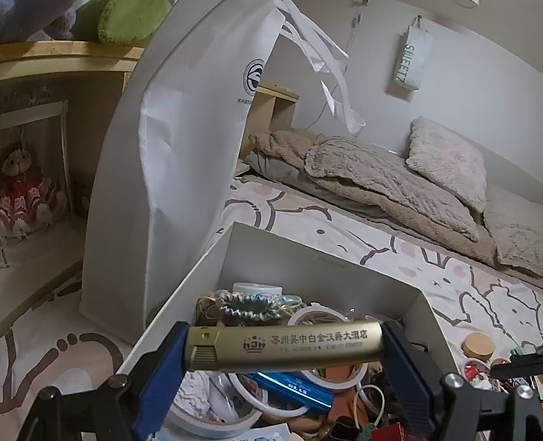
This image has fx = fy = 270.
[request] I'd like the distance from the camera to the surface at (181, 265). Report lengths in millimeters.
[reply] 265 millimeters.
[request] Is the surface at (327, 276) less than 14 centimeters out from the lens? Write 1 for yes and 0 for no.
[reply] 0
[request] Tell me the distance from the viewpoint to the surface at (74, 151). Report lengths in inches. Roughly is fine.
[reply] 13 inches.
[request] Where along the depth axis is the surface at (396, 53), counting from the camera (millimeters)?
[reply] 984 millimeters.
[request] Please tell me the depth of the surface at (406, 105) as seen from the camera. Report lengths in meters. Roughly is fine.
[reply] 1.07 meters.
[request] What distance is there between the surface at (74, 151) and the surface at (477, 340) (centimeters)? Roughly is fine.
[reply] 76 centimeters.
